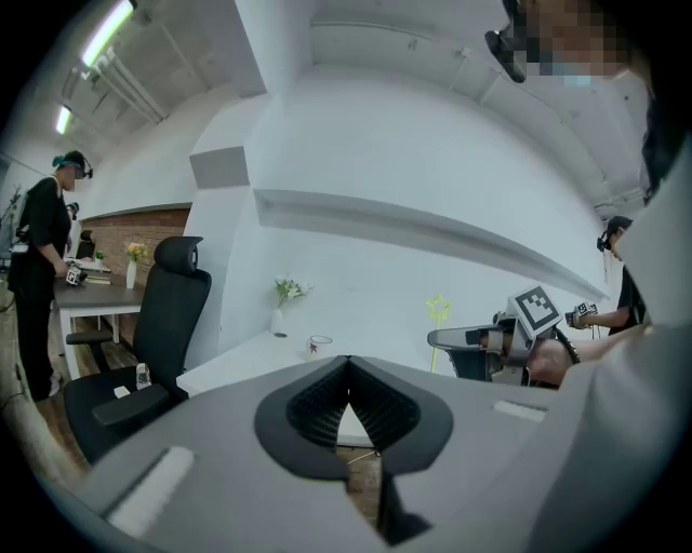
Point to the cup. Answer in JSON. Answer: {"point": [319, 344]}
